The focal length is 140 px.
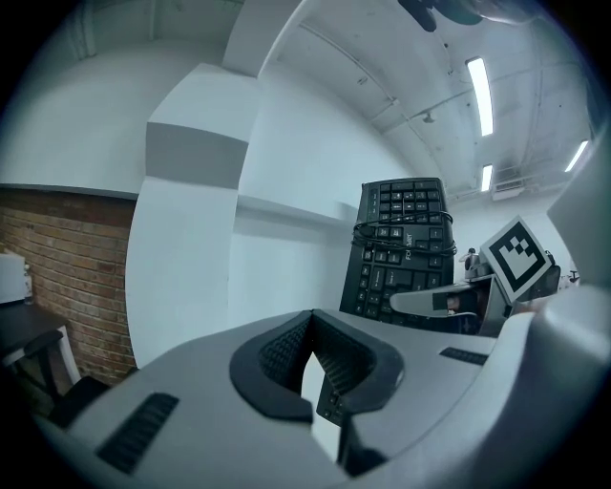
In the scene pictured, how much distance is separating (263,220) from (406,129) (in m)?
2.444

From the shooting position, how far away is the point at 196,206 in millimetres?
491

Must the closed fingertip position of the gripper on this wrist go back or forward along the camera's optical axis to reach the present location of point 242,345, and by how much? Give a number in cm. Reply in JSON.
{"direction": "back", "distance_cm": 5.0}

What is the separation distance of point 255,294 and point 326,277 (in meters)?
0.505

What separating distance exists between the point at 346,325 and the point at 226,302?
1.924 ft

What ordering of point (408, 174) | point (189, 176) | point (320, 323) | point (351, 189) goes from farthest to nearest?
point (408, 174)
point (351, 189)
point (189, 176)
point (320, 323)

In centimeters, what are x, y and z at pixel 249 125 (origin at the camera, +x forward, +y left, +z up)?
(48.9, 24.6, 49.4)

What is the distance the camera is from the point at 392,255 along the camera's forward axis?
0.200 metres

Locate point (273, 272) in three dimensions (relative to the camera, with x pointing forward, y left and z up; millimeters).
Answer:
(830, 202, -183)

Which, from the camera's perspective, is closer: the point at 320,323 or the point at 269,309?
the point at 320,323

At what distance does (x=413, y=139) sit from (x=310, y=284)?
268.8cm

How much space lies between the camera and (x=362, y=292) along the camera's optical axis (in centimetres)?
21.1

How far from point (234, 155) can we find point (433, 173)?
3780 mm

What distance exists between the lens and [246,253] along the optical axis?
0.763 m

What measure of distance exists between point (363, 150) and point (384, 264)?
61.83 inches

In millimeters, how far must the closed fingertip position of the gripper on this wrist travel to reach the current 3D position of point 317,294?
916

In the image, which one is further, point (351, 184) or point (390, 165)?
point (390, 165)

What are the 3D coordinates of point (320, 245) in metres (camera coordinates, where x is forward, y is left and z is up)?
(1.031, -0.091, -0.030)

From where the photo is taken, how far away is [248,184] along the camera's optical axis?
25.48 inches

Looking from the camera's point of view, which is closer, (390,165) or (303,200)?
(303,200)

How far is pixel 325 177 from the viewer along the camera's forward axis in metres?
0.937

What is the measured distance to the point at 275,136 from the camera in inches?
30.09

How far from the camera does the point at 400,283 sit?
182 millimetres

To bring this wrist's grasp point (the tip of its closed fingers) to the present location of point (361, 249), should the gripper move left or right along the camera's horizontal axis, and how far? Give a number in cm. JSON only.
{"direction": "right", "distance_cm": 8.2}

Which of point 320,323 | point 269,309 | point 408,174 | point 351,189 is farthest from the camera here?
point 408,174

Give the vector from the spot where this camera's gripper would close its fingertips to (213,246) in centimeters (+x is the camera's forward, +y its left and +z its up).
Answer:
(40.4, 38.3, 3.3)

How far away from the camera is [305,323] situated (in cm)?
9.5
